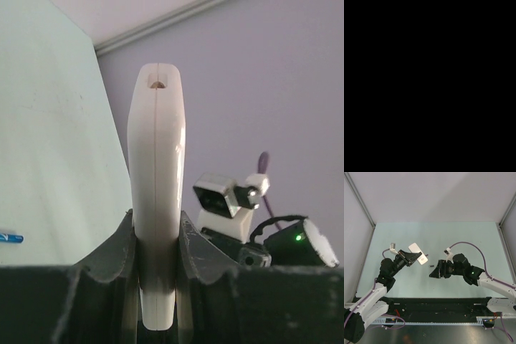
Is the distance from the camera to the blue battery at pixel (6, 237) greater than the distance to the remote at pixel (156, 158)? (yes/no)
Yes.

Can you tell how far the spot at pixel (110, 268) is from the camera?
Roughly 3.0 inches.

Could you work out the distance between the remote at pixel (156, 158) and the blue battery at pixel (6, 237)?
Roughly 13.2 inches.

Need to know the nearer one: the spot at pixel (19, 212) or the spot at pixel (260, 25).
The spot at pixel (19, 212).

